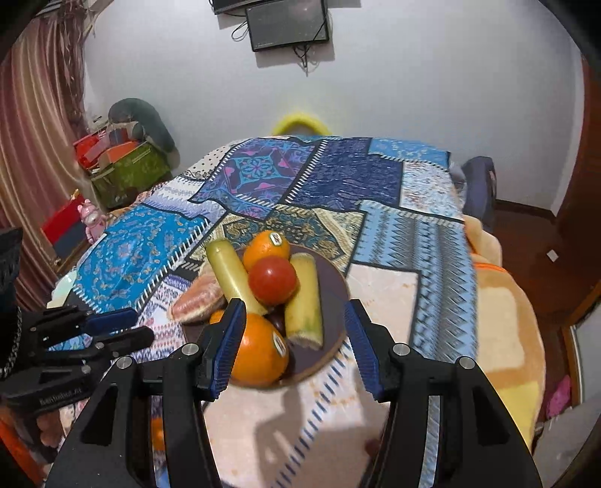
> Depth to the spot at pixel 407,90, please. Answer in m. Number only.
0.890
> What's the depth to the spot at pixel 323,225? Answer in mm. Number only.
366
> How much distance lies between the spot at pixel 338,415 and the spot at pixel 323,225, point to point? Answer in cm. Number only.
27.3
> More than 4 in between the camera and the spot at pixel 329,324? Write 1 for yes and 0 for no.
1
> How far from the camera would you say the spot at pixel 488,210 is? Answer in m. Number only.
0.926
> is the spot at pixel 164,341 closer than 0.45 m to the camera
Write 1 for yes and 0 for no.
1
